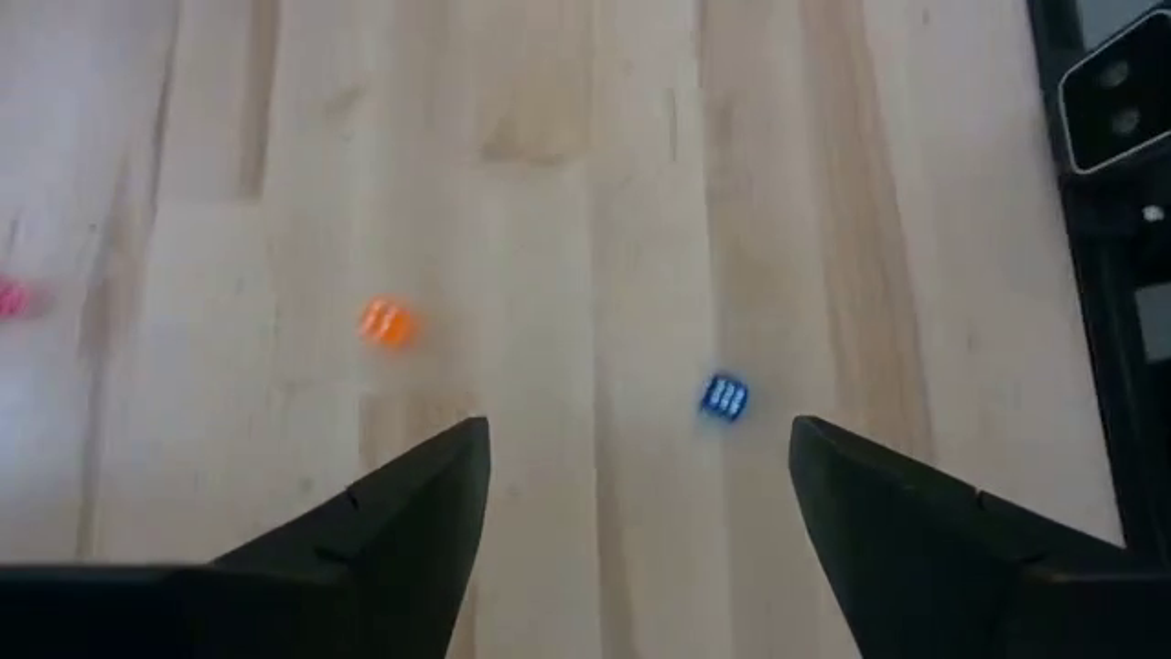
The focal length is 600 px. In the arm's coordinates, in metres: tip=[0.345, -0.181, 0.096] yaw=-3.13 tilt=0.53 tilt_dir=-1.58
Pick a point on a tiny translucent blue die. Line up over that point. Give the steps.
Tiny translucent blue die: at (727, 398)
Where the gripper would land: (617, 441)
Error right in the picture ~ 0.040 m
Error up in the picture ~ 0.016 m
Picture right, in the arm's axes = (cos(yaw), sin(yaw)) = (cos(-3.13), sin(-3.13)) = (-1.000, -0.012)
Picture up, in the arm's axes = (-sin(yaw), cos(yaw)) = (0.012, -1.000)
Move = error right * picture right + error up * picture up = 0.040 * (-1.000, -0.012) + 0.016 * (0.012, -1.000) = (-0.040, -0.016) m
Goal = tip + move = (0.345, -0.181) + (-0.040, -0.016) = (0.305, -0.197) m
Length of the move = sqrt((-0.040)**2 + (-0.016)**2) = 0.043 m
Lined up before the move (within 0.02 m)? 0.043 >= 0.02, so no
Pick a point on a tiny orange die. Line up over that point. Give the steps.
Tiny orange die: at (386, 324)
Where the gripper would land: (617, 441)
Error right in the picture ~ -0.087 m
Error up in the picture ~ 0.044 m
Picture right, in the arm's axes = (cos(yaw), sin(yaw)) = (cos(-3.13), sin(-3.13)) = (-1.000, -0.012)
Picture up, in the arm's axes = (-sin(yaw), cos(yaw)) = (0.012, -1.000)
Move = error right * picture right + error up * picture up = -0.087 * (-1.000, -0.012) + 0.044 * (0.012, -1.000) = (0.088, -0.043) m
Goal = tip + move = (0.345, -0.181) + (0.088, -0.043) = (0.433, -0.224) m
Length of the move = sqrt(0.088**2 + (-0.043)**2) = 0.098 m
Lined up before the move (within 0.02 m)? 0.098 >= 0.02, so no
